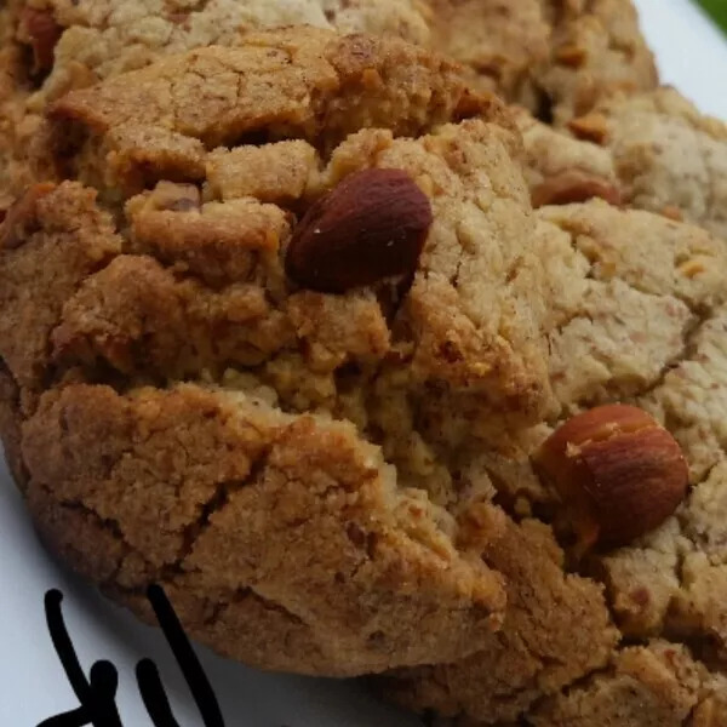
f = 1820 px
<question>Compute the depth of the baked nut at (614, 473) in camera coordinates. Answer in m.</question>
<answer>0.188</answer>
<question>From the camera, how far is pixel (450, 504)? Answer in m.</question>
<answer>0.187</answer>
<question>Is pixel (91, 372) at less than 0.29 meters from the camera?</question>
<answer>yep</answer>
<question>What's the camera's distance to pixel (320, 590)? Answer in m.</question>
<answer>0.177</answer>
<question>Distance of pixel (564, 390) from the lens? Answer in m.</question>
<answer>0.198</answer>
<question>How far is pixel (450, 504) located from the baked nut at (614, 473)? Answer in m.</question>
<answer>0.017</answer>
